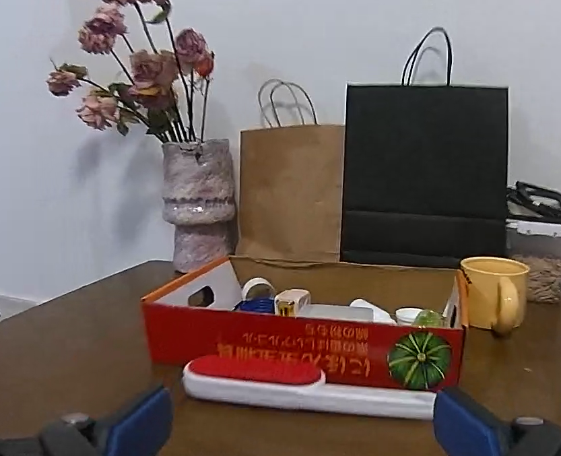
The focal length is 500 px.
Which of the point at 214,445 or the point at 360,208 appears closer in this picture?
the point at 214,445

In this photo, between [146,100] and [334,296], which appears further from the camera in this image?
[146,100]

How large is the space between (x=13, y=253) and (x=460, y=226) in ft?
3.849

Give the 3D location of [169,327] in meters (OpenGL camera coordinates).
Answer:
(-0.118, -0.103, -0.515)

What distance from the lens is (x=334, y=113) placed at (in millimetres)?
891

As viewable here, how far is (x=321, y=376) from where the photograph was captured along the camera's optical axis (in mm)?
441

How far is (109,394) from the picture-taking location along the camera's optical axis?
0.459m

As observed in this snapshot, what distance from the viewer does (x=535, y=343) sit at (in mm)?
551

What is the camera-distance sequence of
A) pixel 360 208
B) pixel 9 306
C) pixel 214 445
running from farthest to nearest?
pixel 9 306, pixel 360 208, pixel 214 445

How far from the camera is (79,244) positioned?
1173 millimetres

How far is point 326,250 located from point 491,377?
40.9 centimetres

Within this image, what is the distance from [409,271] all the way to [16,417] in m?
0.509

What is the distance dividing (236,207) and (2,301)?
0.872 metres

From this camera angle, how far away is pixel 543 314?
2.147 feet

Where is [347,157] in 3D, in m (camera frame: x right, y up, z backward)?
(0.106, 0.112, -0.789)

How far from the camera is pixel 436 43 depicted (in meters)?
0.803

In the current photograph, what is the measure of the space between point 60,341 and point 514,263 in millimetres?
622

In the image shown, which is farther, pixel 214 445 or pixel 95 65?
pixel 95 65

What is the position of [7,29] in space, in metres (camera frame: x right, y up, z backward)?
(-0.760, 0.569, -1.174)

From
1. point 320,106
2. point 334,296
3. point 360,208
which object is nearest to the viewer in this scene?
point 334,296

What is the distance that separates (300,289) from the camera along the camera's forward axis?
2.324 feet

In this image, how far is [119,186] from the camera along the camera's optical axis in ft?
3.606

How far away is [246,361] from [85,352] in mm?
223
